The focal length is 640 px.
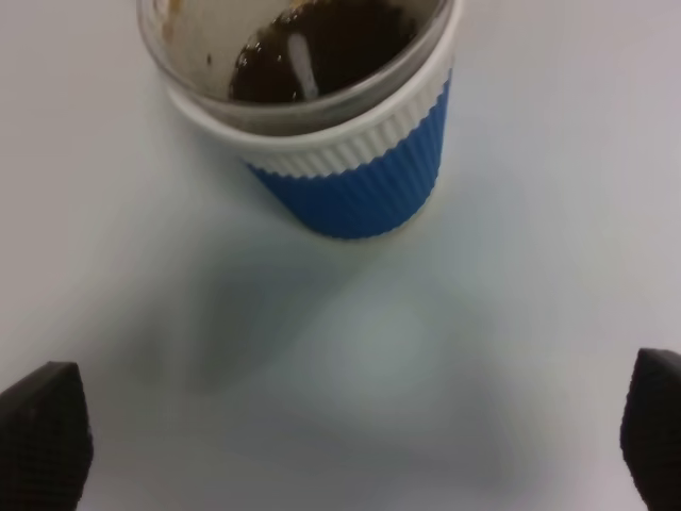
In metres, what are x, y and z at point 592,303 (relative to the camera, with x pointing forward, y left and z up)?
(0.203, -0.080, -0.014)

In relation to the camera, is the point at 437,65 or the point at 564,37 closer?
the point at 437,65

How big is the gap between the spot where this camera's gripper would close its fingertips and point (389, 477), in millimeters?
83

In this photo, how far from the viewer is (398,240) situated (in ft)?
0.733

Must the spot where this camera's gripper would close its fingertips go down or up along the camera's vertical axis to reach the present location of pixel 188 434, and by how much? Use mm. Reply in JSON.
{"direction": "down", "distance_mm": 27}

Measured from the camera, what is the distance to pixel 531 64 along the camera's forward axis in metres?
0.240

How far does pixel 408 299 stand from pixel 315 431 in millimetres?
52

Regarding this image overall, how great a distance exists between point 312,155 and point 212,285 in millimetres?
94

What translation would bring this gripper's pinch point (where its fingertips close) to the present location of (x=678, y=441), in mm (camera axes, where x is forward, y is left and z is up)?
(-16, -50, 2)

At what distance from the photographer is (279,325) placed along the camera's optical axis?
0.220 metres

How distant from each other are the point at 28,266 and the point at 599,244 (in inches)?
8.17

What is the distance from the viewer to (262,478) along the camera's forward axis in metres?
0.202

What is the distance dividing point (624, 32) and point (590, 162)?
0.185 feet

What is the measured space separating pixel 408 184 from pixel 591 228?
0.067 metres

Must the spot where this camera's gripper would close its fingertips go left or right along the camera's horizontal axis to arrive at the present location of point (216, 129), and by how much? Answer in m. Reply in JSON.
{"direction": "left", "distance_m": 0.033}

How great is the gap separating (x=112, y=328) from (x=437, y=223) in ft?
0.400

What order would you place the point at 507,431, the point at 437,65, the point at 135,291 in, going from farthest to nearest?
the point at 135,291
the point at 507,431
the point at 437,65

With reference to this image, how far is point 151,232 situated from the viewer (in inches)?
9.59

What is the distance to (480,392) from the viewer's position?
0.199m

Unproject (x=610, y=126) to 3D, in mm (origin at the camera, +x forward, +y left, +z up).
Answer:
(225, -95, 46)

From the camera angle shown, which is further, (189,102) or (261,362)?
(261,362)

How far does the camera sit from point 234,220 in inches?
9.40

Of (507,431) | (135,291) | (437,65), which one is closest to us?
(437,65)

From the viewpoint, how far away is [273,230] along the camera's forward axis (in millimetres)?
234

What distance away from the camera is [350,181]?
0.556 feet

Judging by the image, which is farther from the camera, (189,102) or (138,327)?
(138,327)

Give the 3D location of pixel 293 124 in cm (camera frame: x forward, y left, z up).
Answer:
(14.0, 1.0, 3.0)
